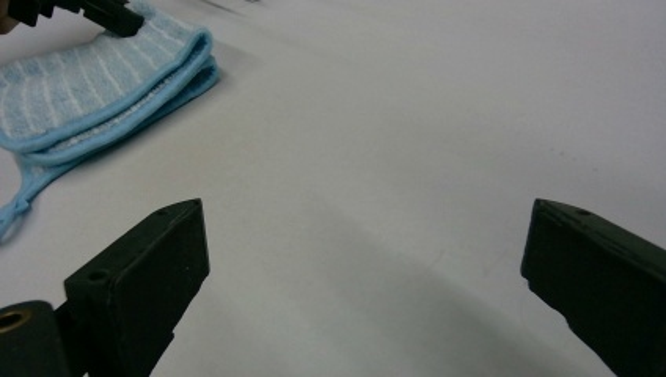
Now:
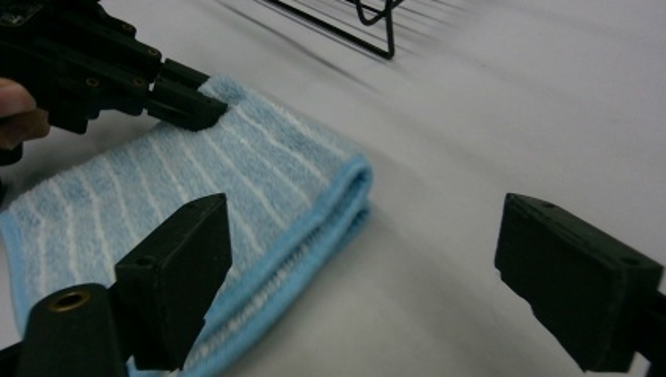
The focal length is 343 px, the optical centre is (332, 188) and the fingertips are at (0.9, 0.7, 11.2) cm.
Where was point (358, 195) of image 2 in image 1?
[201, 53]
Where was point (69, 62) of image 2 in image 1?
out of view
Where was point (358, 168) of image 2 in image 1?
[199, 34]
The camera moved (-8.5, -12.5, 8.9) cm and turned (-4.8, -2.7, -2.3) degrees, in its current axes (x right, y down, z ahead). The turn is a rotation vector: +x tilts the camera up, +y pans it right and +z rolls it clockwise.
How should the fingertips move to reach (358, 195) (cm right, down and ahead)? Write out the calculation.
In image 1: (201, 53)
Lens distortion: small
Corrected for the turn = (201, 53) rotated by (4.8, 2.7, 2.3) degrees = (221, 16)
Disparity in y = 16 - 195 = -179 px
Pixels from centre = 16 - 188 = -172 px
Depth = (focal length × move down - pixels from centre × move ahead) / disparity = (343 × (-12.5) - (-172) × 8.9) / (-179) = (-4287.5 - (-1530.8)) / (-179) = -2756.7 / (-179) = 15.4 cm
Right of the camera = (x - centre x) × depth / focal length = (358 - 332) × 15.4 / 343 = 1.2 cm
Down from the camera = (y - centre y) × depth / focal length = (195 - 188) × 15.4 / 343 = 0.3 cm
Offset = (right, down, depth) - fingertips = (1.2, 0.3, 15.4) - (0.9, 0.7, 11.2) = (0.3, -0.4, 4.2) cm
If I closed now, would that point be between the fingertips? no
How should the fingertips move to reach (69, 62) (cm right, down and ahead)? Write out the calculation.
In image 1: out of view, so can't triangulate
Depth ≈ 15.8 cm
Right of the camera = (x - centre x) × depth / focal length = (69 - 332) × 15.8 / 343 = -12.1 cm
Down from the camera = (y - centre y) × depth / focal length = (62 - 188) × 15.8 / 343 = -5.8 cm
Offset = (right, down, depth) - fingertips = (-12.1, -5.8, 15.8) - (0.9, 0.7, 11.2) = (-13.0, -6.5, 4.6) cm
If I closed now, would that point be between the fingertips? no
